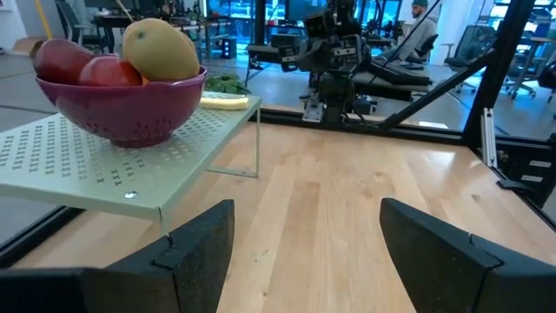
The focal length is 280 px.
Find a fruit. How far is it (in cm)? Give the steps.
Location: (159, 51)
Edges: (123, 51), (193, 47)
Span in the image = sqrt((193 - 123)**2 + (51 - 47)**2) = 70 px
True span ~ 5.6 cm
Depth = focal length * true span / span in the image = 280 * 5.6 / 70 = 22.4 cm
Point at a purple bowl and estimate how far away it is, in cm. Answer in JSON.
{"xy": [134, 114], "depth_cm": 23.3}
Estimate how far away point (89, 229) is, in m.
0.39
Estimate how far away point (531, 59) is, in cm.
443.7
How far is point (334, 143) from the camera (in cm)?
70.7
